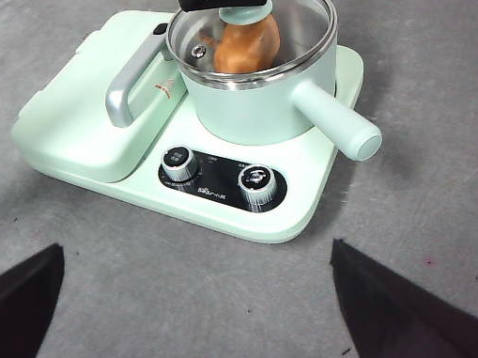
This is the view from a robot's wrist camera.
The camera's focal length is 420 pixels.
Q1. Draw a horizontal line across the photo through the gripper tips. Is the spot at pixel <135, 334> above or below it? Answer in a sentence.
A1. The spot at pixel <135, 334> appears below the gripper tips in the photo.

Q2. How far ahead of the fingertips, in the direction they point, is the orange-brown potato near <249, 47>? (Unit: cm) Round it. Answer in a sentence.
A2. The fingertips would come level with the orange-brown potato near <249, 47> after a forward move of 32 centimeters.

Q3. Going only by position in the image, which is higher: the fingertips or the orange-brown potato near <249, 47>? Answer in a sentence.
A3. In the image, the orange-brown potato near <249, 47> appears higher than the fingertips.

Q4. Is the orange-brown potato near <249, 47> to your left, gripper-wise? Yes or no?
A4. No

